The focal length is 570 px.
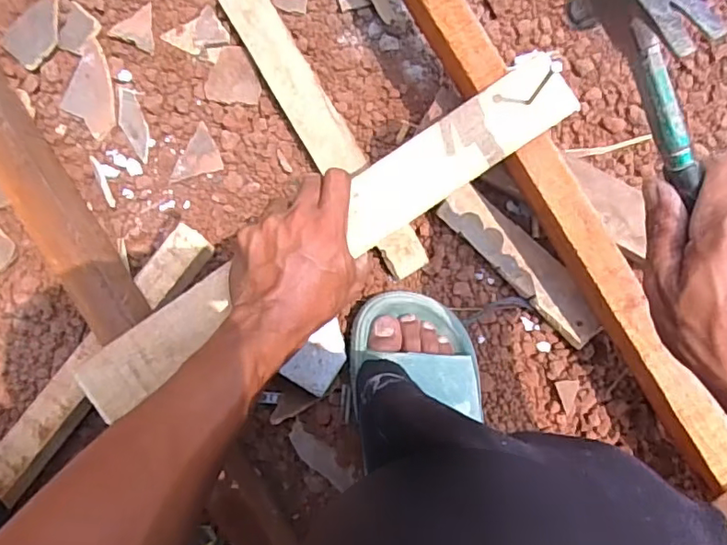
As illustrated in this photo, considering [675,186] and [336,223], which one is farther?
[336,223]

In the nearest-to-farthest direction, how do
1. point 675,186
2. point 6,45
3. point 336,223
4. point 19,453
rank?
1. point 675,186
2. point 336,223
3. point 19,453
4. point 6,45

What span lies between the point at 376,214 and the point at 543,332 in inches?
9.61

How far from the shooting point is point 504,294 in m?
0.58

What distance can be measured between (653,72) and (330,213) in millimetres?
230

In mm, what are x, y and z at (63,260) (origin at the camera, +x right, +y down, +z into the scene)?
(-259, -11, 493)

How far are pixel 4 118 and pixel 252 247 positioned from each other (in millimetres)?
259

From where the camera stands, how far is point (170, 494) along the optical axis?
286mm

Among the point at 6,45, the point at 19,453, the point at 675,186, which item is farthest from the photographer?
the point at 6,45

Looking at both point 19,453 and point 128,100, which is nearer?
point 19,453

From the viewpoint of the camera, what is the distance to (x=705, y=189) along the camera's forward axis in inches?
12.12

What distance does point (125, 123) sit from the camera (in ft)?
1.96

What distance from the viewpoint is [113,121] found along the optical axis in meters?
0.59

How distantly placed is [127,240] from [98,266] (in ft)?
0.39

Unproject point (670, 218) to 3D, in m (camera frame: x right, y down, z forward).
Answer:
(0.172, -0.030, 0.321)

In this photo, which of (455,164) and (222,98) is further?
(222,98)

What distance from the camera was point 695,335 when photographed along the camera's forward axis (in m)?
0.31

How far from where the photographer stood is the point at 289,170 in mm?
592

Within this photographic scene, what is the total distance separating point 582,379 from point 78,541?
484 mm

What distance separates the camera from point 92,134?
0.59m

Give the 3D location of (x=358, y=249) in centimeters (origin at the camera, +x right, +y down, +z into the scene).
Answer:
(-0.4, -1.8, 46.0)

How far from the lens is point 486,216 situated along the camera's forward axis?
57.5cm

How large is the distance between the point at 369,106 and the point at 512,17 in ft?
0.58
